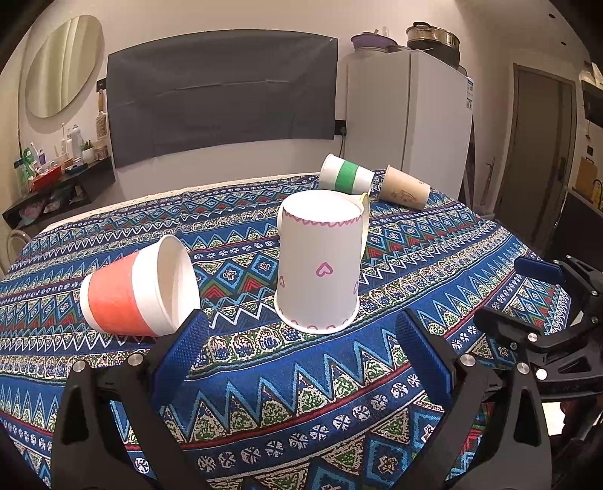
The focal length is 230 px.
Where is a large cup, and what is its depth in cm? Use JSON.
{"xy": [321, 230], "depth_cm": 13.1}
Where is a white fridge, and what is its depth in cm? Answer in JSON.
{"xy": [409, 113], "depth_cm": 72.8}
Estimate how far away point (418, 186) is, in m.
0.360
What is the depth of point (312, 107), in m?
1.039
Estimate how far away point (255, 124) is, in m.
0.989
